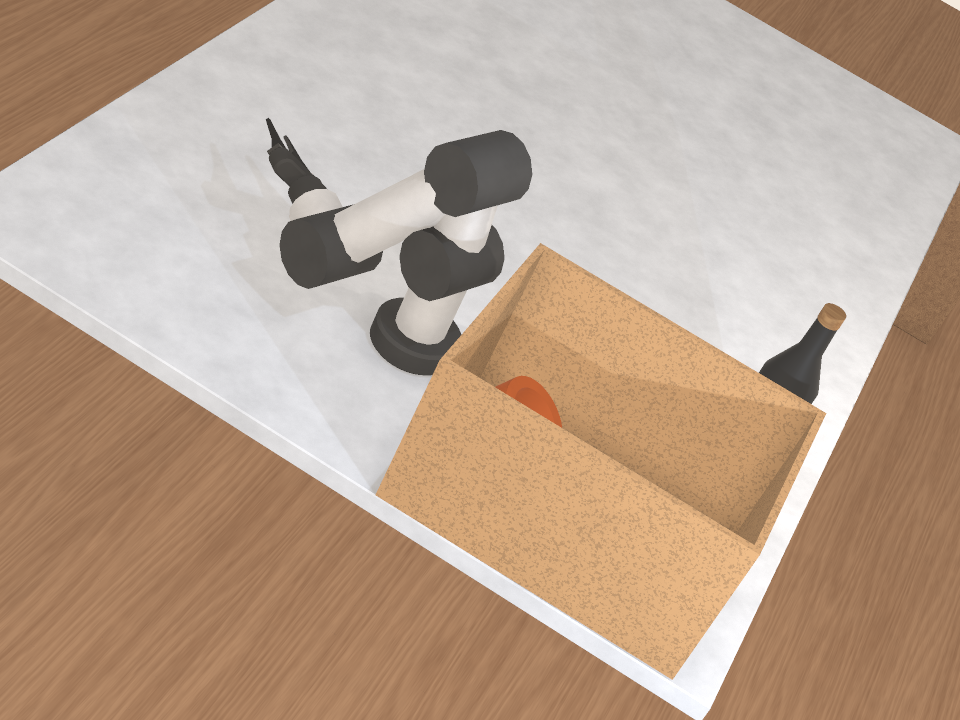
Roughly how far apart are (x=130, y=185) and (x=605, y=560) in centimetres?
82.3

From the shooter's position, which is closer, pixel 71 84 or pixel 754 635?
pixel 754 635

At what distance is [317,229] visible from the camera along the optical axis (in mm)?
2132

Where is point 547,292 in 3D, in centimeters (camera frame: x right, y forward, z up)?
(8.3, 215.0, 8.3)

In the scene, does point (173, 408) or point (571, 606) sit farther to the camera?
point (173, 408)

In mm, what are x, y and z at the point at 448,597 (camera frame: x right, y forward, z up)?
(-58, 3219, -437)

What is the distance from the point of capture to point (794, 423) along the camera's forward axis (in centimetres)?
210.0

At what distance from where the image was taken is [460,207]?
206.1 centimetres

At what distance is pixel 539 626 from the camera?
10.662 feet

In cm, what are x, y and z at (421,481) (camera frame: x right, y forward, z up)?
(-6.7, 198.9, -13.8)

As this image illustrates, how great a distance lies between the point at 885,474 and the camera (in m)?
4.002

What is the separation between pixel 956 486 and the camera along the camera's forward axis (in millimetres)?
4070

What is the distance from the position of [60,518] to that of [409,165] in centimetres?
95.6

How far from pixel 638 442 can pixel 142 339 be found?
0.628m

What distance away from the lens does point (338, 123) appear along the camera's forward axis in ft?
8.433

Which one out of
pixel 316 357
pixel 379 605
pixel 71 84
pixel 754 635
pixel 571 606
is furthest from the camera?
pixel 71 84

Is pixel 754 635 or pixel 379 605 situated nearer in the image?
pixel 379 605

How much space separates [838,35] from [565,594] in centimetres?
407.9

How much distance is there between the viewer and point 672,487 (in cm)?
221.8

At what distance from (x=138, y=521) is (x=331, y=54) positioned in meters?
0.924

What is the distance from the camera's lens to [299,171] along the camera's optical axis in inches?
87.91

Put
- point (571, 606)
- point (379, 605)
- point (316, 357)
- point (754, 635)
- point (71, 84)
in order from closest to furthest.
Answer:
point (571, 606) → point (316, 357) → point (379, 605) → point (754, 635) → point (71, 84)

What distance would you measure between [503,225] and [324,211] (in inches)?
16.41
